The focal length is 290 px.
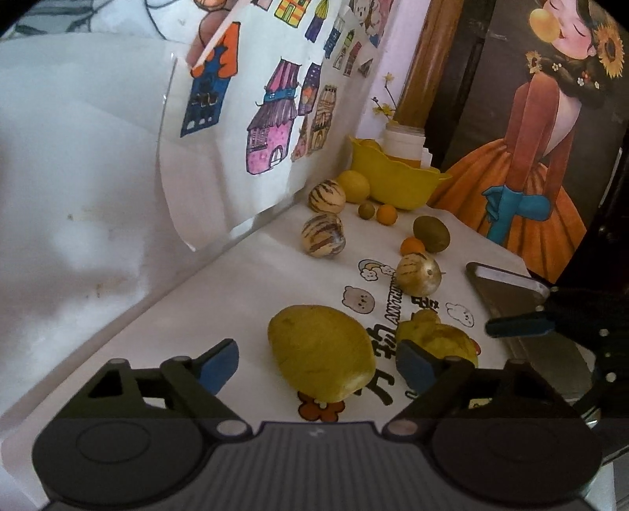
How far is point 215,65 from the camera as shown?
13.9cm

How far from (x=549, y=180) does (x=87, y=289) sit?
1.069 m

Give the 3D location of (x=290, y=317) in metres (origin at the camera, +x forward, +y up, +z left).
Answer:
(0.163, -0.025, 0.015)

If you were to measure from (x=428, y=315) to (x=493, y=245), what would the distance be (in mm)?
474

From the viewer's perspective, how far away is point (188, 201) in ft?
0.555

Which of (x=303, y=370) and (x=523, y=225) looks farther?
(x=523, y=225)

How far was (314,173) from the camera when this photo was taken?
0.418 meters

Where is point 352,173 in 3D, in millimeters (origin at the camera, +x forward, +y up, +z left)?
(481, 171, -60)

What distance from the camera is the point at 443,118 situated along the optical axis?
71.8 centimetres

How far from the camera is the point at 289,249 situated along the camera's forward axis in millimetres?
309

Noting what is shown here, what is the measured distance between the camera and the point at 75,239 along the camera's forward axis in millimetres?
108

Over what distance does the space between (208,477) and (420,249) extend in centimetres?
37.0

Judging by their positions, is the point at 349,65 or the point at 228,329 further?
the point at 349,65

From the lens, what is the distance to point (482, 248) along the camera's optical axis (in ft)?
1.755

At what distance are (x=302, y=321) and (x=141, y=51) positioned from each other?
0.168 metres

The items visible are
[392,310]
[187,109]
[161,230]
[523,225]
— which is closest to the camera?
[187,109]

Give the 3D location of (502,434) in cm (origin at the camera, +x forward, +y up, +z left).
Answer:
(4.8, -3.7, -4.2)

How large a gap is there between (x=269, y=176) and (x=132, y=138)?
170 mm

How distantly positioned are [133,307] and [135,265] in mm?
32

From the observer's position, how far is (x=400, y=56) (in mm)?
512

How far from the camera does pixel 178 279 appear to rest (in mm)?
212

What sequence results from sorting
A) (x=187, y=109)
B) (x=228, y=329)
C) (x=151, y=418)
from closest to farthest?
(x=151, y=418), (x=187, y=109), (x=228, y=329)

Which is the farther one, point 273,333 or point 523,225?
point 523,225
